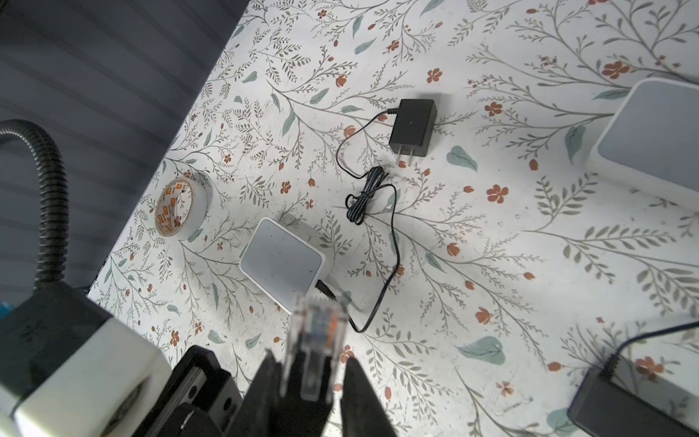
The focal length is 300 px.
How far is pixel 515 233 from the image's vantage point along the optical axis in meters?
0.28

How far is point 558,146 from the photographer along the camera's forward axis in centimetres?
28.3

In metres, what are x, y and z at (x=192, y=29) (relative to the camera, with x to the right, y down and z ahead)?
(-0.304, -0.342, 0.534)

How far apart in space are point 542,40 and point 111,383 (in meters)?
0.39

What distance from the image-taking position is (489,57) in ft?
1.06

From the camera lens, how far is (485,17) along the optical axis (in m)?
0.34

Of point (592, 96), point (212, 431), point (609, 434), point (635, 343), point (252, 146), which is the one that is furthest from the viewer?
point (252, 146)

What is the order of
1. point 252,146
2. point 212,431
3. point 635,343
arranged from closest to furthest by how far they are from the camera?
point 212,431, point 635,343, point 252,146

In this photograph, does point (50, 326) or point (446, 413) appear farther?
point (446, 413)

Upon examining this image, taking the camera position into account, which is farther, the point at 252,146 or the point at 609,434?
the point at 252,146

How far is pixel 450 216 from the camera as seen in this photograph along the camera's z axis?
303 millimetres

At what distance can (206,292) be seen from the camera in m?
0.40

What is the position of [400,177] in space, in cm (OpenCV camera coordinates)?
(5.2, -4.2, 33.3)

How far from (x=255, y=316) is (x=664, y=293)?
0.35 meters

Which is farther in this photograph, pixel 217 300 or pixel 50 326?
pixel 217 300

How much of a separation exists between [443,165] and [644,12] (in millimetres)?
194

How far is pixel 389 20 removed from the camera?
1.266 feet

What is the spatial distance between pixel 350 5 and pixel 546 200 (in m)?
0.34

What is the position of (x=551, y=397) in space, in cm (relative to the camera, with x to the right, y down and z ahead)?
(14.3, 12.0, 24.8)

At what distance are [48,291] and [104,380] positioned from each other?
3.4 cm

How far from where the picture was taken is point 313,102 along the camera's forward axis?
0.40m

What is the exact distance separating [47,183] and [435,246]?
0.28 meters

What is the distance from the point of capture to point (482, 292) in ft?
0.92
